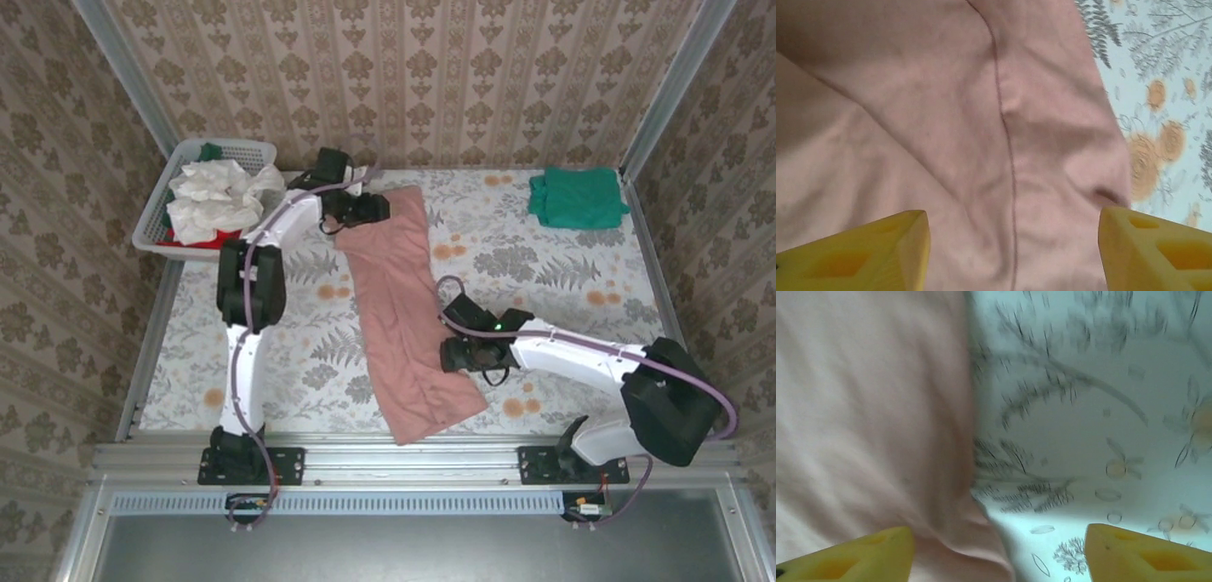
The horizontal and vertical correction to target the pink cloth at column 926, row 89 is 38 mm left and 10 mm up.
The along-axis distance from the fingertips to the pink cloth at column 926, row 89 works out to 67 mm.
